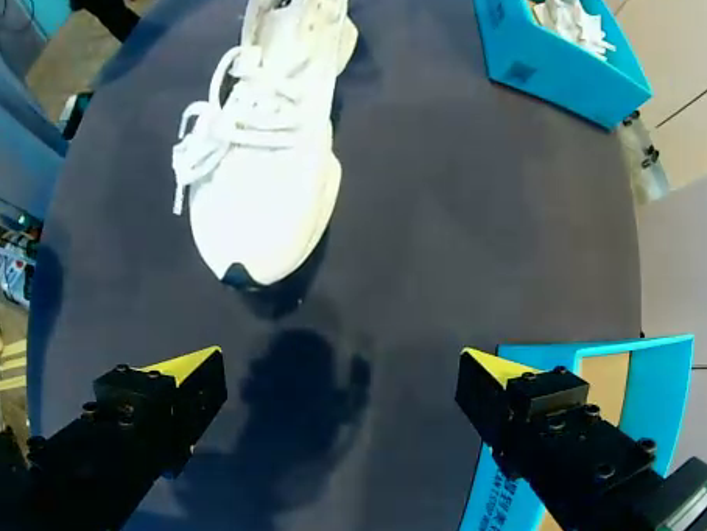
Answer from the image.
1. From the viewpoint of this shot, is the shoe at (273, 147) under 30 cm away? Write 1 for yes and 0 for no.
1
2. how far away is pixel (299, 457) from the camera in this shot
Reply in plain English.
I'd say 32.7 cm.
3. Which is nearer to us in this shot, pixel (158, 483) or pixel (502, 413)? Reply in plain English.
Pixel (502, 413) is closest.
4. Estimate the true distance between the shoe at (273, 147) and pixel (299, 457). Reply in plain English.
32.5 cm
